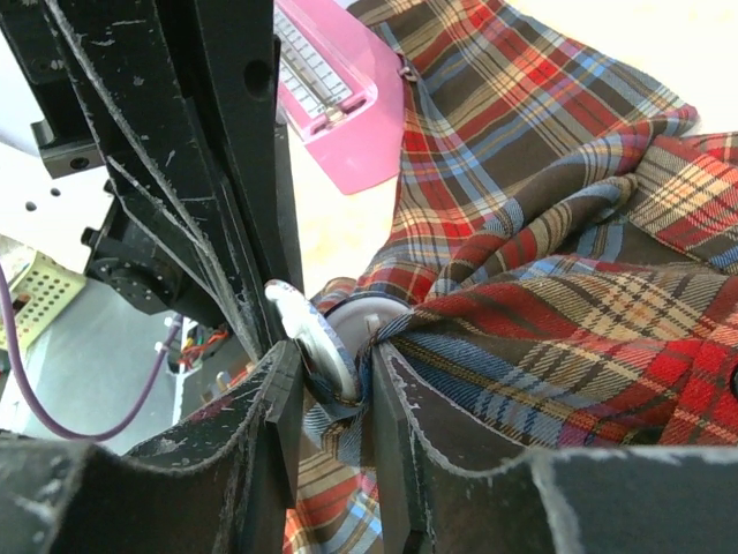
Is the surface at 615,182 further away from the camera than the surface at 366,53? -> No
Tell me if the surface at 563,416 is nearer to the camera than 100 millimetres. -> No
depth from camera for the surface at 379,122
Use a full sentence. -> In camera coordinates, the surface at 379,122 has a depth of 398 millimetres.
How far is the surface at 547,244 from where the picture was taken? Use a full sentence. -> From where the picture was taken, the surface at 547,244 is about 246 millimetres away.
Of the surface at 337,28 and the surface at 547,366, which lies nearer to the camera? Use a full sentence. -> Of the surface at 337,28 and the surface at 547,366, the camera is closer to the surface at 547,366.
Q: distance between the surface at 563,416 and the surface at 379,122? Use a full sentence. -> The 3D distance between the surface at 563,416 and the surface at 379,122 comes to 306 millimetres.
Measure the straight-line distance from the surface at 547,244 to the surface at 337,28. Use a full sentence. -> The segment joining the surface at 547,244 and the surface at 337,28 has a length of 254 millimetres.
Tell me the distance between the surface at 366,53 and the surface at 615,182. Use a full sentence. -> As the crow flies, the surface at 366,53 to the surface at 615,182 is 233 millimetres.
